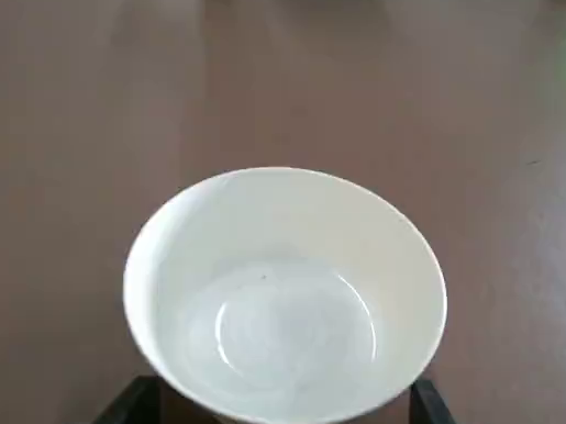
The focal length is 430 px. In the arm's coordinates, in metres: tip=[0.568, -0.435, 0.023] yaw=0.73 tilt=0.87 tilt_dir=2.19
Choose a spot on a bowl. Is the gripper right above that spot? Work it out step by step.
Bowl: at (284, 307)
Where the gripper would land: (283, 403)
Gap right in the image ≈ -0.003 m
Gap up in the image ≈ 0.045 m
Image right, in the arm's axes = (cos(yaw), sin(yaw)) = (cos(0.73), sin(0.73)) = (0.745, 0.667)
Image up, in the arm's axes = (-sin(yaw), cos(yaw)) = (-0.667, 0.745)
Move = gap right × image right + gap up × image up = -0.003 × (0.745, 0.667) + 0.045 × (-0.667, 0.745) = (-0.032, 0.032) m
New position = tip + move = (0.568, -0.435) + (-0.032, 0.032) = (0.536, -0.403) m
Distance to move = √((-0.032)² + 0.032²) = 0.045 m
Lined up (within 0.02 m)? 0.045 ≥ 0.02, so no
